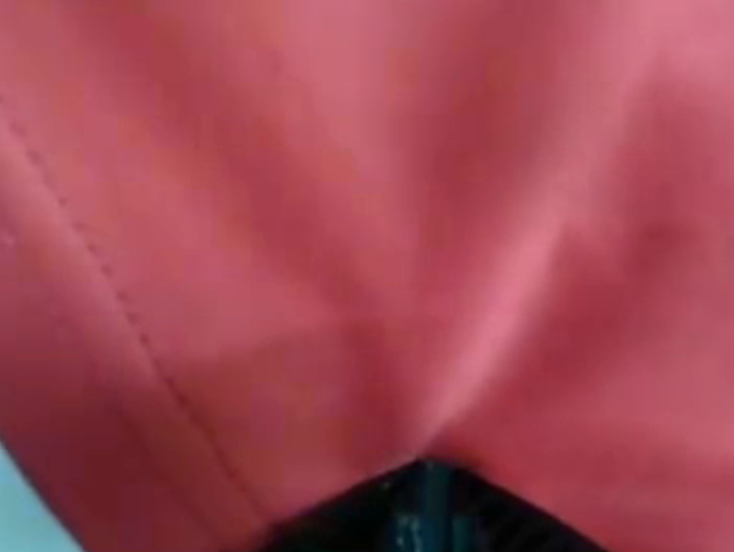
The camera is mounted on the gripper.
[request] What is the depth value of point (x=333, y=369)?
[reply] 11.9 cm
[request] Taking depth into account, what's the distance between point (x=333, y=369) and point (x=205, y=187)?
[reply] 2.7 cm
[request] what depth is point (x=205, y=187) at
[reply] 11.0 cm
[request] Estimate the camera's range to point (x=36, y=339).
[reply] 11.1 cm
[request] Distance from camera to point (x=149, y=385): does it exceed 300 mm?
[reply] No
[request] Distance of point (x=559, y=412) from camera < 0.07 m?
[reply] No
